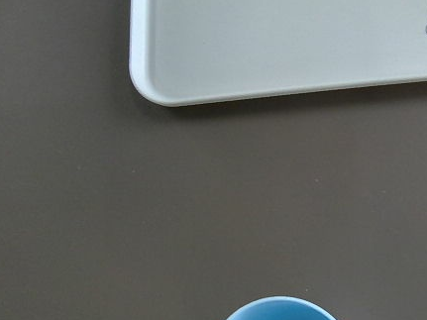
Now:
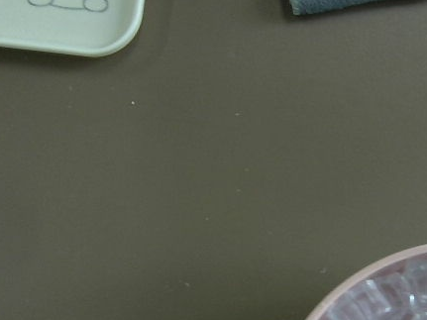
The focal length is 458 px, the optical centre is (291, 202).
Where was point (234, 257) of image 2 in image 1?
out of view
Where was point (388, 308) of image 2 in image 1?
out of view
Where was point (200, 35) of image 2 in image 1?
out of view
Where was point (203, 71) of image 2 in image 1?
out of view
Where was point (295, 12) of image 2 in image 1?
out of view
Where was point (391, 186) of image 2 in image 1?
out of view
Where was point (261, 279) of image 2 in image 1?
out of view
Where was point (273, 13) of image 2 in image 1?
out of view
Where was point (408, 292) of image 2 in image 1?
out of view
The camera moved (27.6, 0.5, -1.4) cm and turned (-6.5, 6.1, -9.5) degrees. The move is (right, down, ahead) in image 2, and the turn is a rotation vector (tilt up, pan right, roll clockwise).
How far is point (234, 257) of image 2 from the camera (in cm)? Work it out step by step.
Same point in image 1: out of view, so can't triangulate
Depth by eye ≈ 31.7 cm
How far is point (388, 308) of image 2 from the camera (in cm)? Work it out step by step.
Same point in image 1: out of view, so can't triangulate
Depth by eye ≈ 24.7 cm
